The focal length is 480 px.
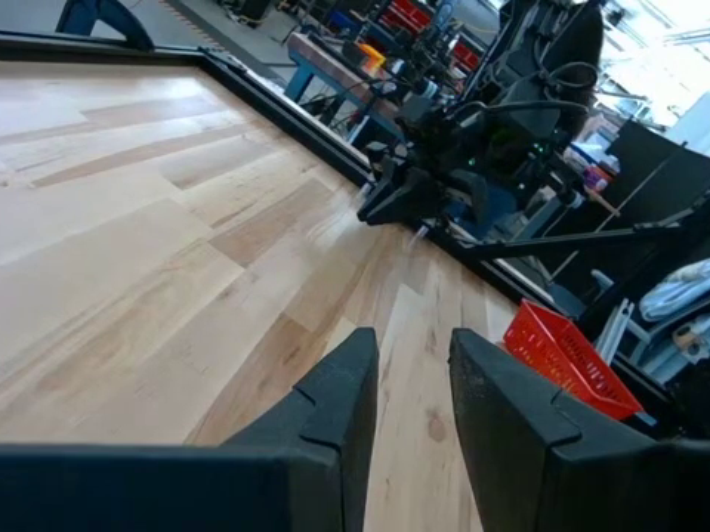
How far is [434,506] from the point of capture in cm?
31.0

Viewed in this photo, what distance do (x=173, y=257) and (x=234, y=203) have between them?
0.128 m

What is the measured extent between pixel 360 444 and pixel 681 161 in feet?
13.293

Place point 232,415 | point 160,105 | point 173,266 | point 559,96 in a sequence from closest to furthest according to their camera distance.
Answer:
point 232,415 → point 173,266 → point 559,96 → point 160,105

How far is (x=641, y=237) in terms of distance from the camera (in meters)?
0.693

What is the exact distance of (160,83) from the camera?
580 mm

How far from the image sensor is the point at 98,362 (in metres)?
0.252

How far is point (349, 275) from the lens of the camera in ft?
1.615

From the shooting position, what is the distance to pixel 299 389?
74mm

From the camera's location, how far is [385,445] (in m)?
0.328

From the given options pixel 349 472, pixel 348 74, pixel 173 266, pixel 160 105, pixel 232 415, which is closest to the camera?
pixel 349 472

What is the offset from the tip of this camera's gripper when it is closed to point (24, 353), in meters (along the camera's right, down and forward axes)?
(-0.172, 0.022, 0.124)

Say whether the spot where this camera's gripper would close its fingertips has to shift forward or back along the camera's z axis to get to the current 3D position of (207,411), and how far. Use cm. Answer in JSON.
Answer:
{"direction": "forward", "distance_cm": 15.8}

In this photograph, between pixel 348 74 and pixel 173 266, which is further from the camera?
pixel 348 74

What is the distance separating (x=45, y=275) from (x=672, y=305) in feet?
7.696

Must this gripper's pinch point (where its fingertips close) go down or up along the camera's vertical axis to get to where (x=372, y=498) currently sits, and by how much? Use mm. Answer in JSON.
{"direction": "down", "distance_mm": 120}

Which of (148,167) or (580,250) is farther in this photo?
(580,250)

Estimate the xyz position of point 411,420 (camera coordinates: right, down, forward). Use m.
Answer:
(0.044, 0.119, 0.366)

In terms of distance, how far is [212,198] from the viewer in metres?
0.446

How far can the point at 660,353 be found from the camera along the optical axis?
81.64 inches

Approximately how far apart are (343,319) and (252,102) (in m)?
0.452

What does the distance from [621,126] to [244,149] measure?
4.100 m

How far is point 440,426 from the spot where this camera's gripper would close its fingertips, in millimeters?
300

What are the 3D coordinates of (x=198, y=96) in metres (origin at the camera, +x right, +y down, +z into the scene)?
(-0.200, -0.218, 0.624)

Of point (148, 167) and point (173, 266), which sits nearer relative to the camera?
point (173, 266)

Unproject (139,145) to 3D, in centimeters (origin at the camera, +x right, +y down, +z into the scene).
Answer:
(-19.6, -11.0, 44.4)

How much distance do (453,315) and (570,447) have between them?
52.0 cm
